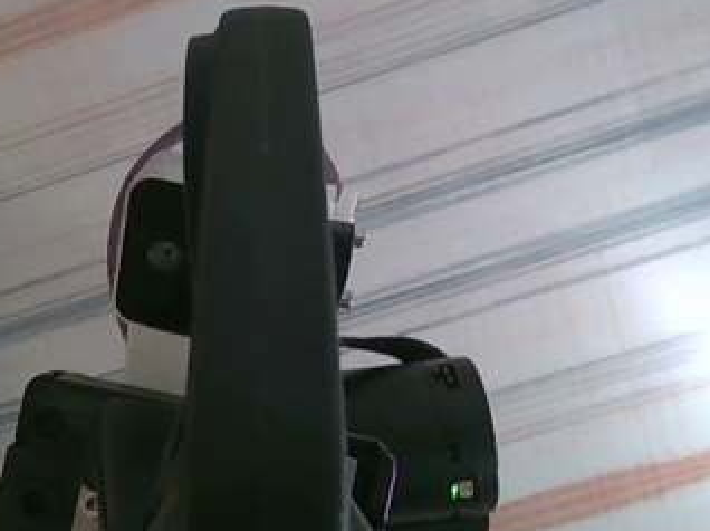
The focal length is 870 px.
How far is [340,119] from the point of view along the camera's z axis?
0.69 m

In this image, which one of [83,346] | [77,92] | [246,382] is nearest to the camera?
[246,382]

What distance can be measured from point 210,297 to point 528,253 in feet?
2.24

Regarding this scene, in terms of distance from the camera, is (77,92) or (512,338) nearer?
(77,92)

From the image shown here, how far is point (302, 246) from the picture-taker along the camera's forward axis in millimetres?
67

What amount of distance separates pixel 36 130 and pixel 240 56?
64.2 centimetres

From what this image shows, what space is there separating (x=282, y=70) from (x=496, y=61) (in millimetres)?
635

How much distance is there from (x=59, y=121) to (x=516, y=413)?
453 millimetres

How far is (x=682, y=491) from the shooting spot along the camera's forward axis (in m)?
0.80

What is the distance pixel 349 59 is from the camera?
2.221 feet

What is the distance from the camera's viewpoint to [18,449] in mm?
220

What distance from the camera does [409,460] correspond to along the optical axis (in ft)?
0.98

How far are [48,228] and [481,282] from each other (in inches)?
14.11

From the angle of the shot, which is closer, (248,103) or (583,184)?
(248,103)

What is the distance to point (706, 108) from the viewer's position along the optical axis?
71.3 centimetres

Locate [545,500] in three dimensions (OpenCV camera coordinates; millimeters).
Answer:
(163, 204, 793)

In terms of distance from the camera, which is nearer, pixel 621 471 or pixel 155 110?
pixel 155 110

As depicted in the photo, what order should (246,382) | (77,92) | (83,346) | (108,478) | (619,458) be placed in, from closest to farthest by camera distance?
(246,382)
(108,478)
(77,92)
(83,346)
(619,458)

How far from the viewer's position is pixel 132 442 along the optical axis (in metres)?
0.21

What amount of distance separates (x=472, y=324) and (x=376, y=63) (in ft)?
0.75

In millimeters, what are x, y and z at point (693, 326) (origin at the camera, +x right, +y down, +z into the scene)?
(276, 50, 761)

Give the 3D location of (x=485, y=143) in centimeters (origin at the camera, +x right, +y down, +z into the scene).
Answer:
(10.2, -9.7, 70.5)

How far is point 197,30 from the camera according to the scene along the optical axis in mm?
658
